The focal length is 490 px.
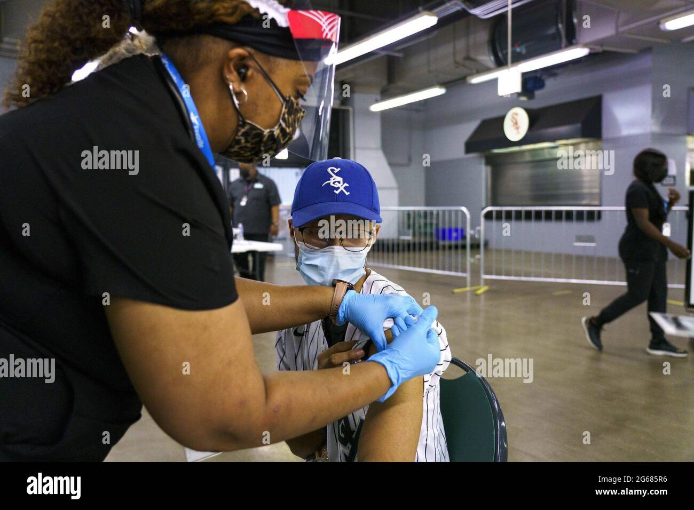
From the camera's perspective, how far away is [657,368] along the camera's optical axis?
3844 mm

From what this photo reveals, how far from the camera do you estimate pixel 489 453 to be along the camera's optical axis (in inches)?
44.4

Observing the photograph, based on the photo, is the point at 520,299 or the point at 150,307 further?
the point at 520,299

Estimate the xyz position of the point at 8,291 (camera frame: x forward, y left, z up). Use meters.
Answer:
(0.67, 0.47, -0.05)

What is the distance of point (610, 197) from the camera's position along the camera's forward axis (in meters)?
10.8

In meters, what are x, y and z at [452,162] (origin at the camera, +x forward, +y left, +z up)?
(15.16, -3.29, 2.87)

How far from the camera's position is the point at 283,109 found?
868mm

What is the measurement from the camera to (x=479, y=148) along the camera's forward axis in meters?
13.3

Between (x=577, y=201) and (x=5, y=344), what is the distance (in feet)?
41.6

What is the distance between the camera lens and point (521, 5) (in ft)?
26.8

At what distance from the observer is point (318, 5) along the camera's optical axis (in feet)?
26.6

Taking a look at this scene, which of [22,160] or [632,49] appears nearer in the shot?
[22,160]

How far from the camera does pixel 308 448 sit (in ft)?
4.66

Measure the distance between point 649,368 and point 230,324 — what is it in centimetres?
414

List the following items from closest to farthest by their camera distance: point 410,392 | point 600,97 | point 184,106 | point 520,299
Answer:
point 184,106, point 410,392, point 520,299, point 600,97

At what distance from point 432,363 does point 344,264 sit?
55 centimetres

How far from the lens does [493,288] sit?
7473 mm

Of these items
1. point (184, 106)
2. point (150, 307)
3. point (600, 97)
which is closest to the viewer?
point (150, 307)

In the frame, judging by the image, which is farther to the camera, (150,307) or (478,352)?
(478,352)

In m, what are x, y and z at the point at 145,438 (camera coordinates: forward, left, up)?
(2.83, 1.17, -1.06)

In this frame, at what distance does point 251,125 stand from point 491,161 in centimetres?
1398

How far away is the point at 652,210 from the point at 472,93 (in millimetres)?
10907

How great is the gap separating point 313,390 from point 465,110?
48.7 ft
